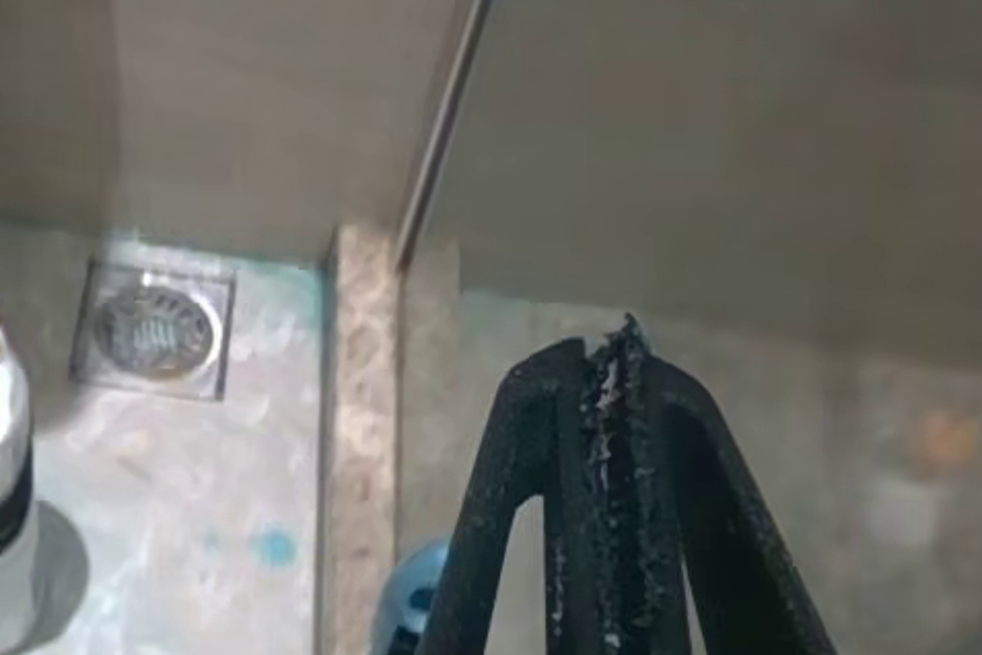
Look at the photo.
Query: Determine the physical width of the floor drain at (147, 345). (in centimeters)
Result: 9.4 cm
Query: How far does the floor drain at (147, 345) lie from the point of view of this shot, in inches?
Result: 35.2 in
